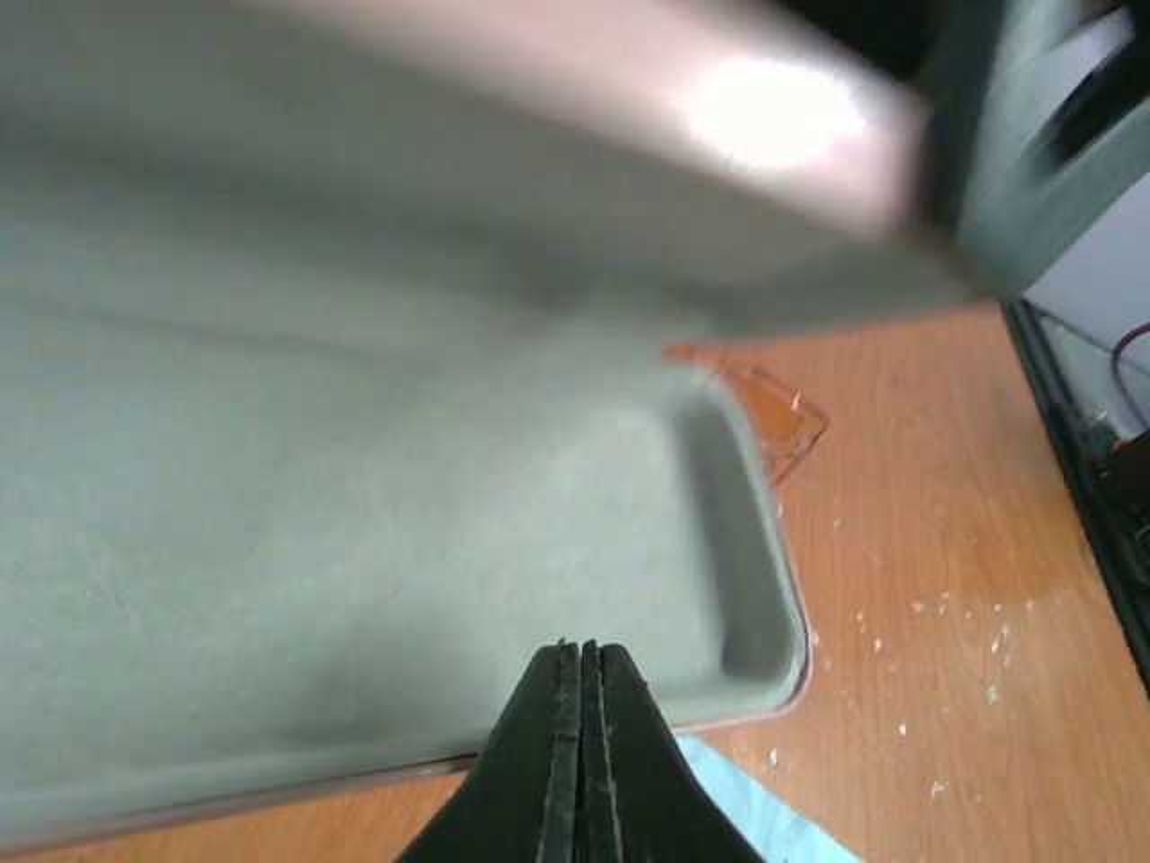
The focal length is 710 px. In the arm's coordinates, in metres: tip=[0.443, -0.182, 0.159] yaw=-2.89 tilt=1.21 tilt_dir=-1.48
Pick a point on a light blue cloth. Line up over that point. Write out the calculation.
Light blue cloth: pixel (784, 836)
Where the gripper would land: (579, 691)
Gap right in the image ≈ 0.151 m
Gap up in the image ≈ 0.027 m (as if seen from straight overhead; perspective puts the point's pixel below the landing spot)
Image right, in the arm's axes = (cos(yaw), sin(yaw)) = (cos(-2.89), sin(-2.89)) = (-0.969, -0.249)
Image up, in the arm's axes = (-sin(yaw), cos(yaw)) = (0.249, -0.969)
Move = gap right × image right + gap up × image up = 0.151 × (-0.969, -0.249) + 0.027 × (0.249, -0.969) = (-0.140, -0.064) m
Target = tip + move = (0.443, -0.182) + (-0.140, -0.064) = (0.303, -0.246) m
Length of the move = √((-0.140)² + (-0.064)²) = 0.154 m
Lined up before the move (within 0.02 m)? 0.154 ≥ 0.02, so no
